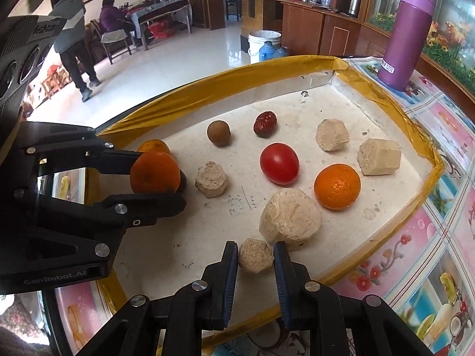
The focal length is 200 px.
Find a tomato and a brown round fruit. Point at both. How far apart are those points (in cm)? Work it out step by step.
Tomato: at (279, 163), depth ≈ 14.6 cm
Brown round fruit: at (219, 133), depth ≈ 16.9 cm
Offset in the image plane ≈ 5.7 cm
Depth offset = 16.9 - 14.6 = 2.3 cm
Straight-line distance = √(offset in the image plane² + depth offset²) = √(5.7² + 2.3²) = 6.1 cm
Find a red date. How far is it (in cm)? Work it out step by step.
Location: (264, 123)
Opposite edges: (257, 116), (274, 132)
Size in pixels = √((274 - 257)² + (132 - 116)²) = 23 px
True size ≈ 2.2 cm
Depth = focal length · true size / size in pixels = 200 · 2.2 / 23 = 19.1 cm
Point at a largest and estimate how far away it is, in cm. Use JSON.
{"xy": [289, 218], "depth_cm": 11.9}
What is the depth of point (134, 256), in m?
0.13
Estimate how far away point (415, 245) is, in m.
0.13
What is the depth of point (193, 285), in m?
0.08
